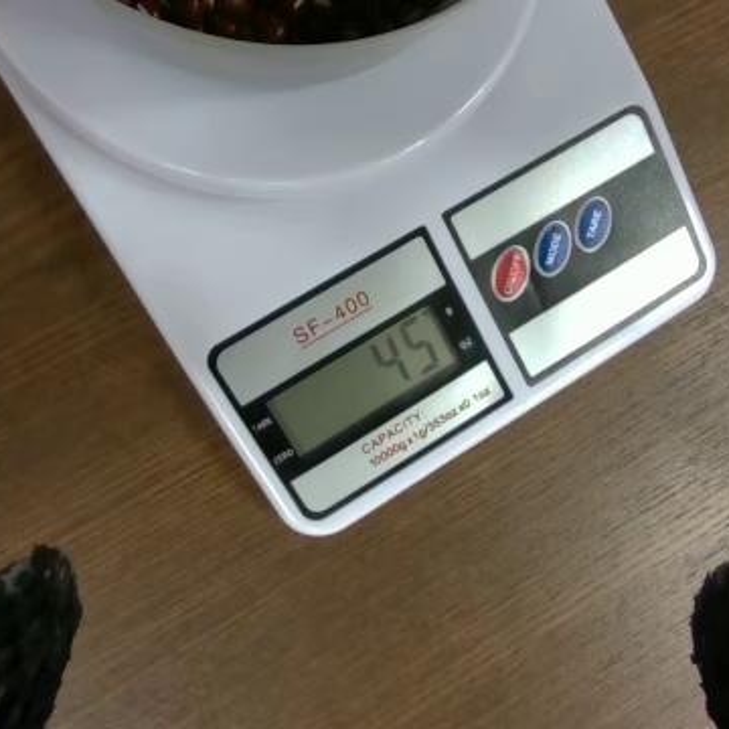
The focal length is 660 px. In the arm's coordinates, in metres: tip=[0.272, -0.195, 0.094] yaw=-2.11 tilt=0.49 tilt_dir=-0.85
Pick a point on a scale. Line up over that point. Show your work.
Scale: pixel (187, 213)
Where the gripper would land: (344, 491)
Offset right in the picture ≈ -0.042 m
Offset up in the picture ≈ 0.072 m
Picture right, in the arm's axes = (cos(yaw), sin(yaw)) = (cos(-2.11), sin(-2.11)) = (-0.513, -0.858)
Picture up, in the arm's axes = (-sin(yaw), cos(yaw)) = (0.858, -0.513)
Move = offset right × picture right + offset up × picture up = -0.042 × (-0.513, -0.858) + 0.072 × (0.858, -0.513) = (0.083, -0.001) m
New position = tip + move = (0.272, -0.195) + (0.083, -0.001) = (0.355, -0.196) m
Length of the move = √(0.083² + (-0.001)²) = 0.083 m
Lined up already (within 0.02 m)? 0.083 ≥ 0.02, so no
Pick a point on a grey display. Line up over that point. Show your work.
Grey display: pixel (365, 381)
Where the gripper would land: (344, 491)
Offset right in the picture ≈ 0.004 m
Offset up in the picture ≈ 0.029 m
Picture right, in the arm's axes = (cos(yaw), sin(yaw)) = (cos(-2.11), sin(-2.11)) = (-0.513, -0.858)
Picture up, in the arm's axes = (-sin(yaw), cos(yaw)) = (0.858, -0.513)
Move = offset right × picture right + offset up × picture up = 0.004 × (-0.513, -0.858) + 0.029 × (0.858, -0.513) = (0.023, -0.018) m
New position = tip + move = (0.272, -0.195) + (0.023, -0.018) = (0.295, -0.213) m
Length of the move = √(0.023² + (-0.018)²) = 0.029 m
Lined up already (within 0.02 m)? 0.029 ≥ 0.02, so no
